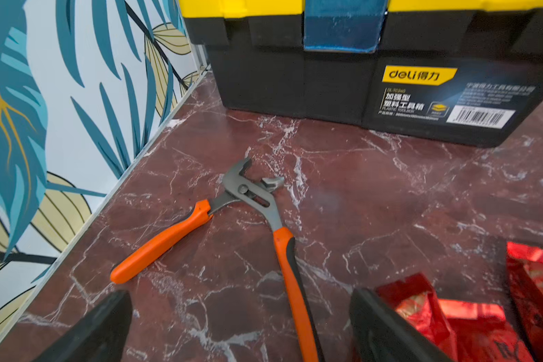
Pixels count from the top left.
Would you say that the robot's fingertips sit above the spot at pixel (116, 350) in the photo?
yes
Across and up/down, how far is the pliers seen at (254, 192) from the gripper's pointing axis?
right: 1.6 centimetres, down: 4.4 centimetres
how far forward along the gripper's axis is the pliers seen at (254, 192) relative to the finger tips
approx. 14.4 centimetres
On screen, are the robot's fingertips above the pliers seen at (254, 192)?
no
